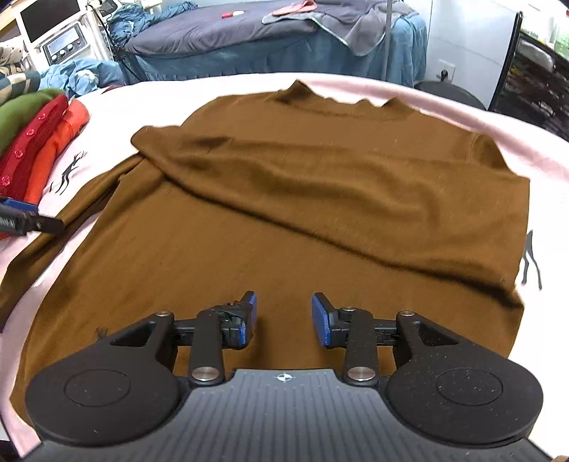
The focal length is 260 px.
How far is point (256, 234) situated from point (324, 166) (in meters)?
0.091

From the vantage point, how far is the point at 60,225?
0.243 m

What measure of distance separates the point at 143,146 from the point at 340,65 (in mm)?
637

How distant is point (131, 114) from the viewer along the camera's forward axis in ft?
1.389

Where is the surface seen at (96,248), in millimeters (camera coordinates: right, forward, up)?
(-226, 253, -18)

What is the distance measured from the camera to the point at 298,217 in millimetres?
224

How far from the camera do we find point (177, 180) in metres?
0.276

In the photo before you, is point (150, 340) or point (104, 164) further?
point (104, 164)

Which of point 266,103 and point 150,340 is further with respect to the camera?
point 266,103

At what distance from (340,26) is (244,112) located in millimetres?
493

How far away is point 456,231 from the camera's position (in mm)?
184

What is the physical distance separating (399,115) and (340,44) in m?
0.486

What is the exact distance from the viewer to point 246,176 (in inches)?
9.83

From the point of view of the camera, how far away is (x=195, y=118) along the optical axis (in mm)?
342

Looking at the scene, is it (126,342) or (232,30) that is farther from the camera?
(232,30)

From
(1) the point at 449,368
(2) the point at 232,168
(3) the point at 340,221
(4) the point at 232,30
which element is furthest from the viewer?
(4) the point at 232,30

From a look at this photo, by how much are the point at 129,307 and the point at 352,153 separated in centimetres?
26.0

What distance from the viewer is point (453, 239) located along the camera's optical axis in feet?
0.595

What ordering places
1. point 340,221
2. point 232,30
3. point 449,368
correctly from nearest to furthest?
point 449,368, point 340,221, point 232,30

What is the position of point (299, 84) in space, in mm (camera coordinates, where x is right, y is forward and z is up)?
(17, 334, 212)

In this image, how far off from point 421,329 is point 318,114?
307 millimetres

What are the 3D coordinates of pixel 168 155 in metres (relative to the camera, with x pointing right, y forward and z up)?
(-0.144, 0.285, 0.092)

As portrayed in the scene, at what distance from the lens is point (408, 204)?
199mm
